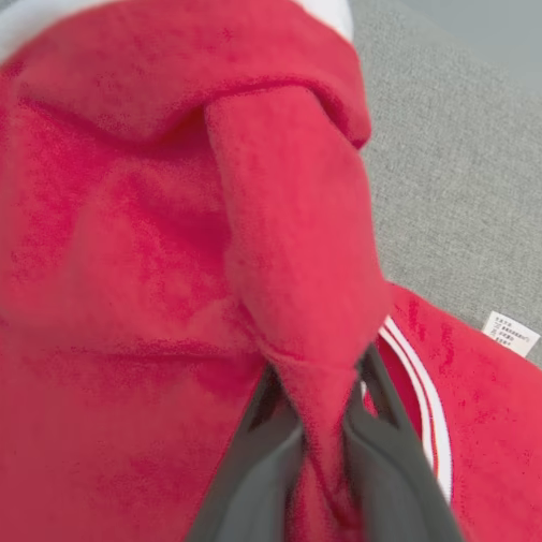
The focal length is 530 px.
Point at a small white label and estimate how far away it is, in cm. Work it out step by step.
Position in the image: (509, 333)
Edges: (487, 320), (533, 346)
Apparent size = sqrt((533 - 487)**2 + (346 - 320)**2) = 53 px
True size ~ 2.5 cm
Distance from the camera = focal length * true size / apparent size = 530 * 2.5 / 53 = 25.0 cm
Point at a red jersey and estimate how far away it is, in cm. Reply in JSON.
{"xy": [529, 460], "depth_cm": 22.1}
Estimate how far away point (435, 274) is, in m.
0.262
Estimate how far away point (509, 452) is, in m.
0.218
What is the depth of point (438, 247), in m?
0.267
